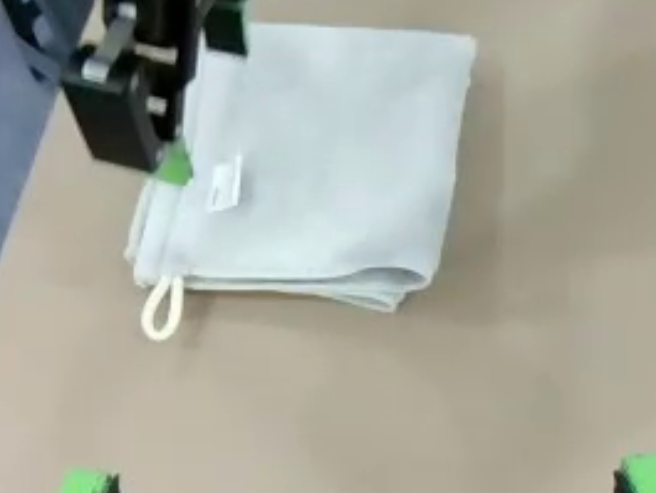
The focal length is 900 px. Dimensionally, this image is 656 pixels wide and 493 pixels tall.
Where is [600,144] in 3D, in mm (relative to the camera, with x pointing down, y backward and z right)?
(-59, -505, 158)

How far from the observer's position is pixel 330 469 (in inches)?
17.52

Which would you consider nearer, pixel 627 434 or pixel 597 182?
pixel 627 434

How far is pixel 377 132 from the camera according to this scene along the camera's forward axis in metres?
0.529

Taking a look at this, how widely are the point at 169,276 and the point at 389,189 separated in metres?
0.133

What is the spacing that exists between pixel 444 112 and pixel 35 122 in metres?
1.442

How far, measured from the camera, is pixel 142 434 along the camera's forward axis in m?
0.471

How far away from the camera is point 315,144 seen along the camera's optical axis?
531mm

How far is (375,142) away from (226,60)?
0.383ft

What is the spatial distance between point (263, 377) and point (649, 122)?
0.882 feet

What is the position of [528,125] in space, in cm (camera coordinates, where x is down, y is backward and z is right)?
(-7.2, -51.9, 11.8)

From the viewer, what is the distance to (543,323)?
462mm

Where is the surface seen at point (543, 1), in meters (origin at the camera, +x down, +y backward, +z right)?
(-0.160, -0.561, 0.140)

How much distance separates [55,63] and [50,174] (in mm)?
1304

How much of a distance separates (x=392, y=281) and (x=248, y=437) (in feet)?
0.371

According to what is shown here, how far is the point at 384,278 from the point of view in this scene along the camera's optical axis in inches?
19.14

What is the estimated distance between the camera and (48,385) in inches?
19.46

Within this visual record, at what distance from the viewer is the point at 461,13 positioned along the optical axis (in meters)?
0.567

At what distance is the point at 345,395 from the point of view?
463mm
